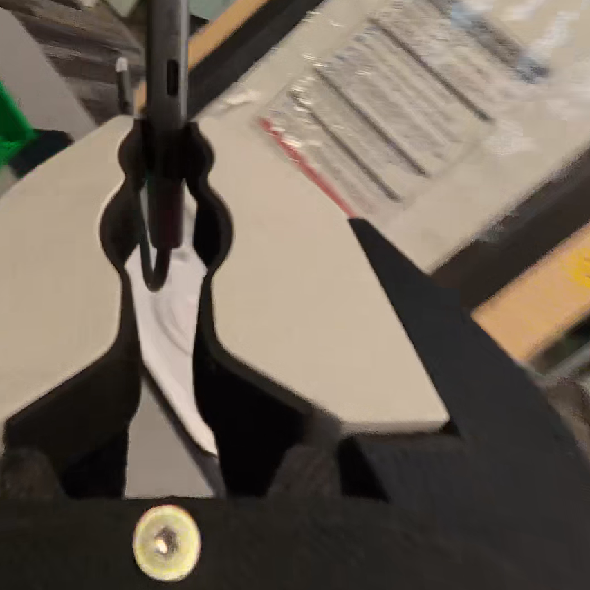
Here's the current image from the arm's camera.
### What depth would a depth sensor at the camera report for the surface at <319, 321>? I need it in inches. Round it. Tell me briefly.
3 inches.

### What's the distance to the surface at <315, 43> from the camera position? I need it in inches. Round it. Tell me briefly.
Close to 17 inches.

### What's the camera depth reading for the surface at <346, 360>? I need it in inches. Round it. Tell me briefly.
3 inches from the camera.

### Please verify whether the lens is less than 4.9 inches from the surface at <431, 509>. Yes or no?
Yes

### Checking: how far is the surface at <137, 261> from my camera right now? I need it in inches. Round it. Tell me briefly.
That's 21 inches.

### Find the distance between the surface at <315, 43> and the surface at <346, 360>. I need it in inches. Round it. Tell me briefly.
approx 16 inches

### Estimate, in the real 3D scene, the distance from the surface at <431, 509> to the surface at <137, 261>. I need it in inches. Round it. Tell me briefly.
~20 inches

